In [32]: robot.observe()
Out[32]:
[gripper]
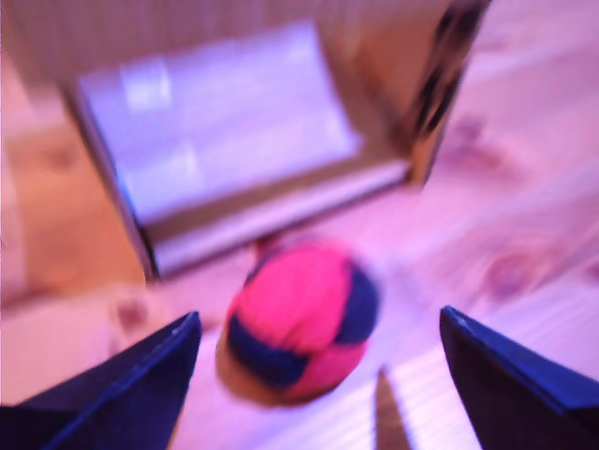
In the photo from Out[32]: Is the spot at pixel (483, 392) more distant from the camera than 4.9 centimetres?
yes
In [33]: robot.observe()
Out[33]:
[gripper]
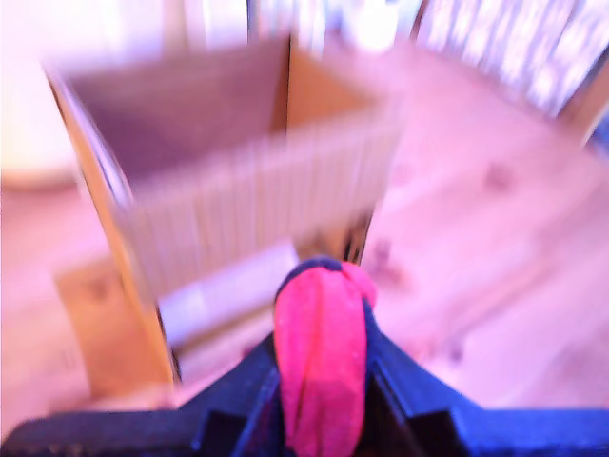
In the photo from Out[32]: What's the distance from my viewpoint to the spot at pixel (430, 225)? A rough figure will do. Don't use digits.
nineteen centimetres
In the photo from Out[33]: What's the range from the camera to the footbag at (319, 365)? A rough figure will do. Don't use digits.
eight centimetres
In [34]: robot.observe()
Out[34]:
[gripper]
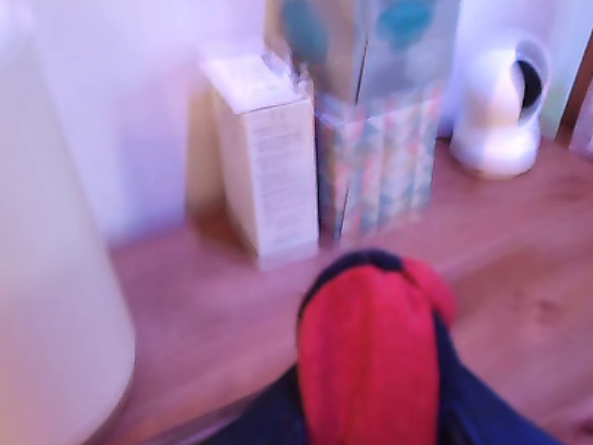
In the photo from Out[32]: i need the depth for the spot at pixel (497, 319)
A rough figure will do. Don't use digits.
sixteen centimetres
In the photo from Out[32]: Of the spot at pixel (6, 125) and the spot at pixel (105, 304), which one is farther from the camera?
the spot at pixel (6, 125)
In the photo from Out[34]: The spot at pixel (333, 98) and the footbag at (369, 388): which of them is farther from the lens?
the spot at pixel (333, 98)
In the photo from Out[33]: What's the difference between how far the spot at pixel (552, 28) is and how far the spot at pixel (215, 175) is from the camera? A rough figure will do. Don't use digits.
thirty-five centimetres
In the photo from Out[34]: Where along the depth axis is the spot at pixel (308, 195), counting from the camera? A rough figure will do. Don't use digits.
forty-four centimetres
